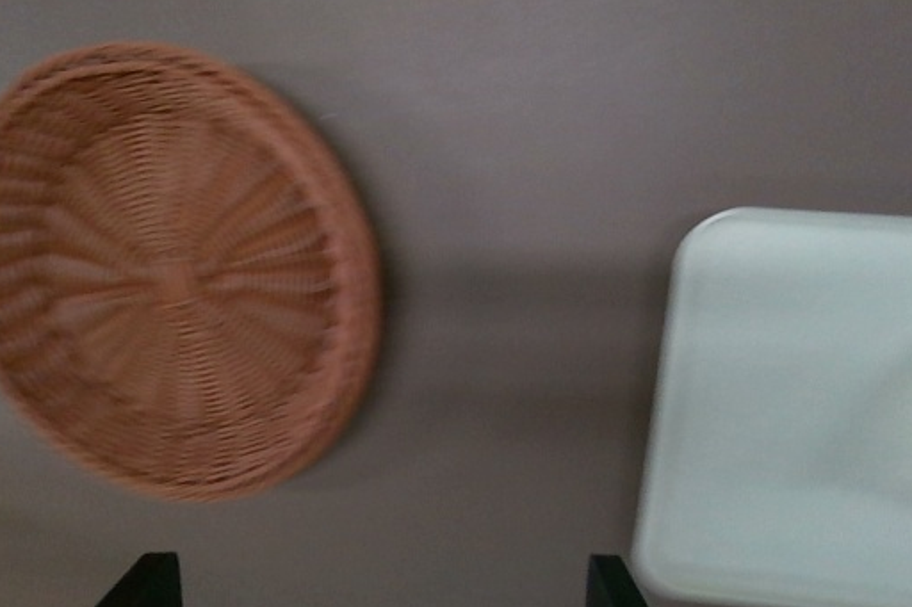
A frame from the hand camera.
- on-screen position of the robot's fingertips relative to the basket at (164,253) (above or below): Below.
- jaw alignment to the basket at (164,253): 18 cm to the left; 6 cm up.
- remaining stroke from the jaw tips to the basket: 33 cm.
